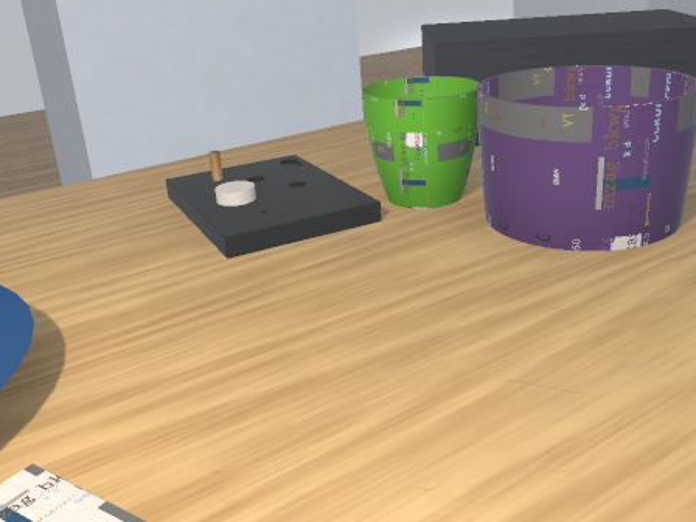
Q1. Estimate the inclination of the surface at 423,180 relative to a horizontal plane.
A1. 76°

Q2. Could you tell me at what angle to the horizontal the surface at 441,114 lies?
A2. 87°

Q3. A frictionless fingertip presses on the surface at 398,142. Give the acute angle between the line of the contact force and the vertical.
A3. 82°

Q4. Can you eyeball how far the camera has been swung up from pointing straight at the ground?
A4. 67°

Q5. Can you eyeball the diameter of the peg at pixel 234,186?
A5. 1 in

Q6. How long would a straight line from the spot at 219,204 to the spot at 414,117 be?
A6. 5 in

